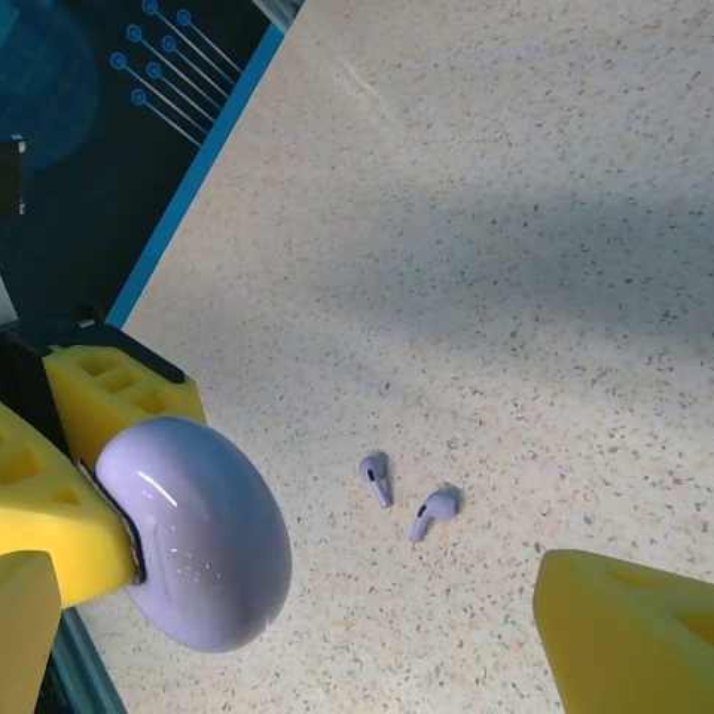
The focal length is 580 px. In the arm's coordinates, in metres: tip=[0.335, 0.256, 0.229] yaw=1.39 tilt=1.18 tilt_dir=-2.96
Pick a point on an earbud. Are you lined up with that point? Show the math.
Earbud: pixel (441, 506)
Spot straight below the gripper: (648, 674)
Error right in the image ≈ -0.072 m
Error up in the image ≈ 0.083 m
Image right, in the arm's axes = (cos(yaw), sin(yaw)) = (cos(1.39), sin(1.39)) = (0.180, 0.984)
Image up, in the arm's axes = (-sin(yaw), cos(yaw)) = (-0.984, 0.180)
Move = error right · image right + error up · image up = -0.072 · (0.180, 0.984) + 0.083 · (-0.984, 0.180) = (-0.095, -0.056) m
New position = tip + move = (0.335, 0.256) + (-0.095, -0.056) = (0.240, 0.200) m
Distance to move = √((-0.095)² + (-0.056)²) = 0.110 m
Lined up (within 0.02 m)? 0.110 ≥ 0.02, so no
